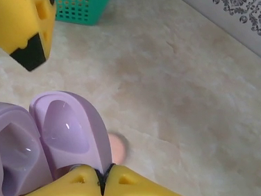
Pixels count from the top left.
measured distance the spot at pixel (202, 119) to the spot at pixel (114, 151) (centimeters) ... 15.1
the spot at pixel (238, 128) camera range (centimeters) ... 43.2
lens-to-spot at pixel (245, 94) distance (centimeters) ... 46.7
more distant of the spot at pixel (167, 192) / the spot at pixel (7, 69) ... spot at pixel (7, 69)
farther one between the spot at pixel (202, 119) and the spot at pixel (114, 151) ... spot at pixel (202, 119)
